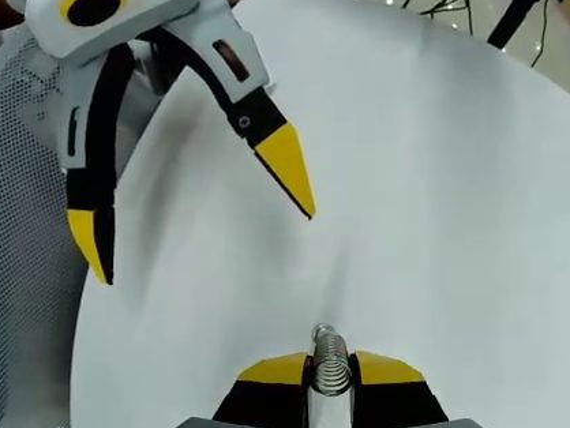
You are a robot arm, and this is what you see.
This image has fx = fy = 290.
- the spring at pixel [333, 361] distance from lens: 10.4 centimetres
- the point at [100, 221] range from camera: 14.0 centimetres
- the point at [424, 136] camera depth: 25.0 centimetres
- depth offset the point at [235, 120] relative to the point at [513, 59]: -17.5 centimetres
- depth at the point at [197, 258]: 21.6 centimetres
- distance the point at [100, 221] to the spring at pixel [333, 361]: 14.1 centimetres
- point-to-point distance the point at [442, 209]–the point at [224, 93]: 19.9 centimetres
